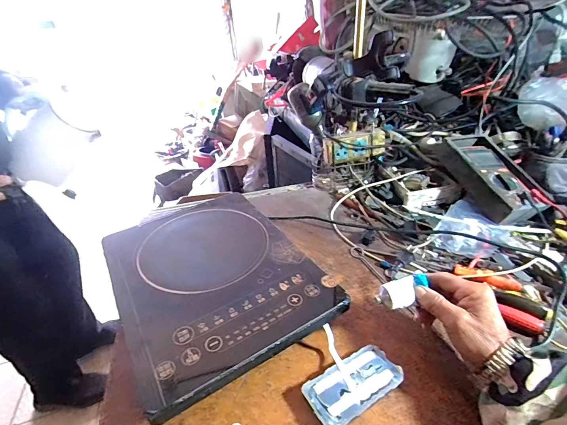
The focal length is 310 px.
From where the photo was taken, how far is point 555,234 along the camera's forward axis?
0.555 metres

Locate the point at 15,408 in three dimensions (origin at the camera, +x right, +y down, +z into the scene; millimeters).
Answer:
(-1014, 742, 1186)

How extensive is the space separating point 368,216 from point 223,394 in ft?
1.446

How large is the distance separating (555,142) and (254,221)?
80.5 centimetres

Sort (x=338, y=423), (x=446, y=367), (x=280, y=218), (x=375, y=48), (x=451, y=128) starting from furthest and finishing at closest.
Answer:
(x=451, y=128) > (x=280, y=218) > (x=375, y=48) > (x=446, y=367) > (x=338, y=423)

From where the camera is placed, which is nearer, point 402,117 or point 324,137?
point 324,137

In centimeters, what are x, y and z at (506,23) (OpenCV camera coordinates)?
(54.7, -46.4, 76.8)

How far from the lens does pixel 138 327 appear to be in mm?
387

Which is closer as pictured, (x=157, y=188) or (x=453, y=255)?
(x=453, y=255)

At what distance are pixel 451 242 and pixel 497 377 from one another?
288 mm

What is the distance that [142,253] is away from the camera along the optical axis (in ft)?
1.644

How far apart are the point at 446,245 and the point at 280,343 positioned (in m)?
0.374

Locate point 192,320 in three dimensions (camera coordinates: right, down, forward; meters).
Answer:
(-0.115, 0.137, 0.395)

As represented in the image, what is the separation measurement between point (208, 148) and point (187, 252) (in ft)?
7.990

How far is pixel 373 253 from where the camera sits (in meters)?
0.581

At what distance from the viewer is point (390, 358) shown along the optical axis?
41.1 centimetres

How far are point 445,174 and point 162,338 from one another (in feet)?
2.229

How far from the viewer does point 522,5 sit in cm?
86.6

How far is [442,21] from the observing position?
2.423 feet

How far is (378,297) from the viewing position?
394mm

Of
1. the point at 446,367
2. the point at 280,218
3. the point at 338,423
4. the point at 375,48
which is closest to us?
the point at 338,423

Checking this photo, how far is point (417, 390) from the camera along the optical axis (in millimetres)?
379

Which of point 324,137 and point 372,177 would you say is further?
point 372,177
